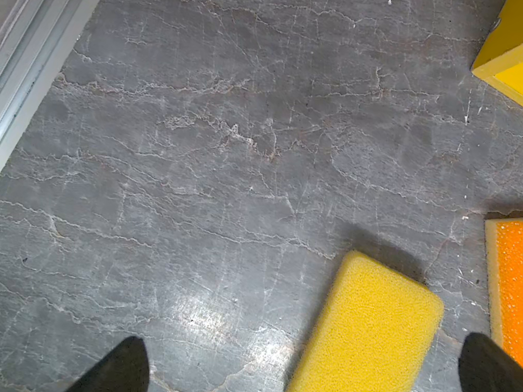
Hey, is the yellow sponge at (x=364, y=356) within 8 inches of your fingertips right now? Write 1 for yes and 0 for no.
1
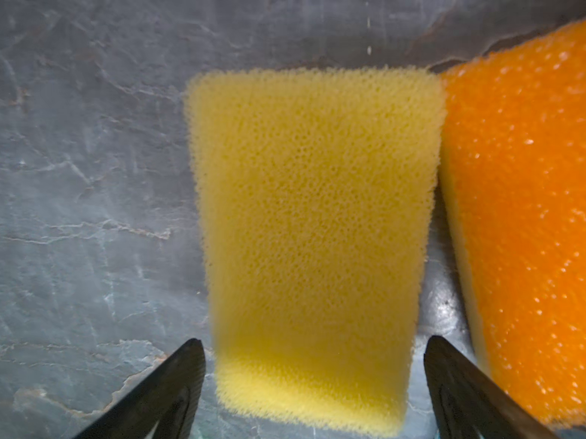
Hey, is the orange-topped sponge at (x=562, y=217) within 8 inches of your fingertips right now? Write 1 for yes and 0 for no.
1
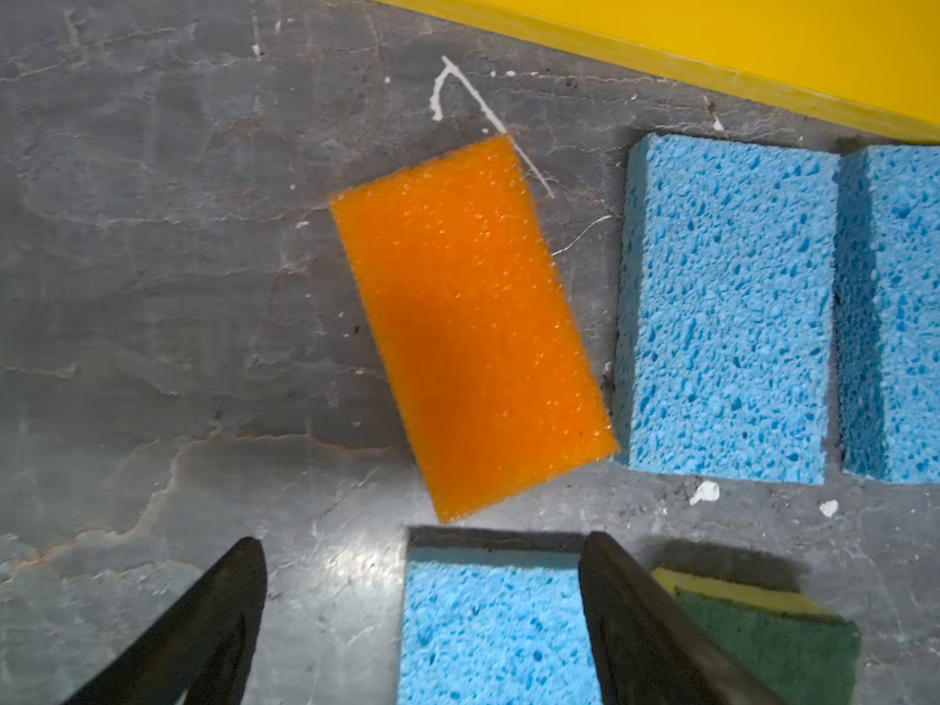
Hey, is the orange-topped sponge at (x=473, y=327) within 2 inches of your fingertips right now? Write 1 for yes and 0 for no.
0
